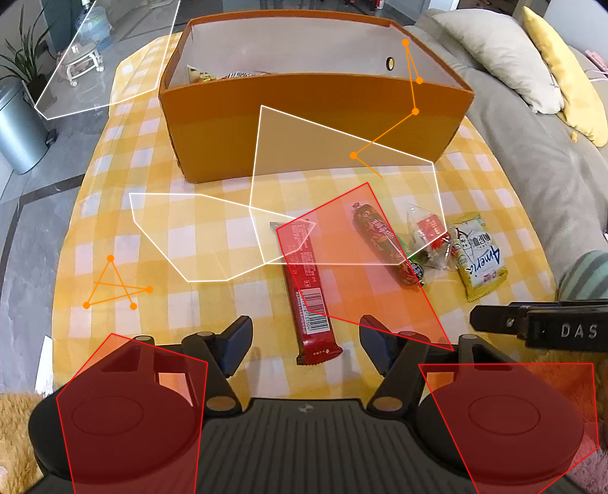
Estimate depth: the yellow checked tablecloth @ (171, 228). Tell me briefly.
Somewhere near 245 mm.
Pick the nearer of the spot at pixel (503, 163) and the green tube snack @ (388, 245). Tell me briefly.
Going with the green tube snack @ (388, 245).
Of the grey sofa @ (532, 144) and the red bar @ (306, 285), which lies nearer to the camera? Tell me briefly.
The red bar, it seems.
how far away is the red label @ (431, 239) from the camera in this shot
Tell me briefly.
Close to 221 mm.
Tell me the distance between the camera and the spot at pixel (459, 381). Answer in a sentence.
Its depth is about 63 mm.
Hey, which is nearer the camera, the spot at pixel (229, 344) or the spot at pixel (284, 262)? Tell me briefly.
The spot at pixel (229, 344), it seems.
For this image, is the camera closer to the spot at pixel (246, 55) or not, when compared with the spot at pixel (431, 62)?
No
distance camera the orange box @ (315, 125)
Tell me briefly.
Close to 235 mm.
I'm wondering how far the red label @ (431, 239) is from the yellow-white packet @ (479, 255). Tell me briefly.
Straight line: 79 mm.
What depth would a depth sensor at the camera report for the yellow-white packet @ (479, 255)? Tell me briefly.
Roughly 251 mm.
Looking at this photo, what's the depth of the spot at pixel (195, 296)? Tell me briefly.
Estimated at 220 mm.
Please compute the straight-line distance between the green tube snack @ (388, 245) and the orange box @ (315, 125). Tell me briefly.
Estimated: 124 mm.
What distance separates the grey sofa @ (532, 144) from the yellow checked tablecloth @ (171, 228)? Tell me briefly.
Best guess: 673 mm.
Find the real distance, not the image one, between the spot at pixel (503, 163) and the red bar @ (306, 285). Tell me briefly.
539 mm or so.
